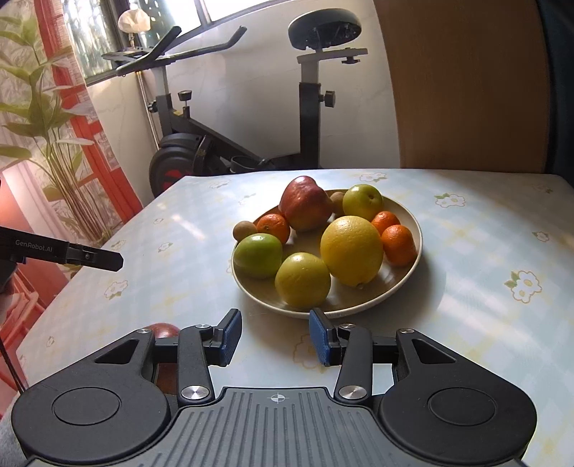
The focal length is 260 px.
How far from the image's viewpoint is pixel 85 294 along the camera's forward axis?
359 millimetres

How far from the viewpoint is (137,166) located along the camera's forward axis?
1.19 meters

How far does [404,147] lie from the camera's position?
0.41 m

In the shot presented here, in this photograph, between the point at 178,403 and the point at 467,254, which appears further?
the point at 467,254

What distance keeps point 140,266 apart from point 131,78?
127.4 centimetres

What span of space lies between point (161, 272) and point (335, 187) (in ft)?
0.94

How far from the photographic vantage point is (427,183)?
34.9cm

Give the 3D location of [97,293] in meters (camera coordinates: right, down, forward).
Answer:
(-0.279, 0.066, 0.350)

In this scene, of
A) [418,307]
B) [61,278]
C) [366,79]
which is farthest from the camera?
[366,79]

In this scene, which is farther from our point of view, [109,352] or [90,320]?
[90,320]

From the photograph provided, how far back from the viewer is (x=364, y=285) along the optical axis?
0.22 meters

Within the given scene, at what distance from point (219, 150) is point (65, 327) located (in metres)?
0.81

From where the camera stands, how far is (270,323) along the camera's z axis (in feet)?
0.78

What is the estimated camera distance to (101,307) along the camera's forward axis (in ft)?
1.05

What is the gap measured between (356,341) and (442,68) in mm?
446

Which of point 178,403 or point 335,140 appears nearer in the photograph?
point 178,403

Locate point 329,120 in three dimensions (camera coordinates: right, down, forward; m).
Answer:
(0.219, -0.529, 0.976)

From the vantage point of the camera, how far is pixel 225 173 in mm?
1002

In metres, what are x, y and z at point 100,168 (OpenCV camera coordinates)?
(-0.581, -0.277, 0.725)

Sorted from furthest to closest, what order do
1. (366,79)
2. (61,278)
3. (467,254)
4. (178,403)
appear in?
(366,79), (61,278), (467,254), (178,403)

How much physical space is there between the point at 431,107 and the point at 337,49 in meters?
0.45

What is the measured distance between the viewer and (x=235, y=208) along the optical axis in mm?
433

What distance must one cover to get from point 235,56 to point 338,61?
435 mm
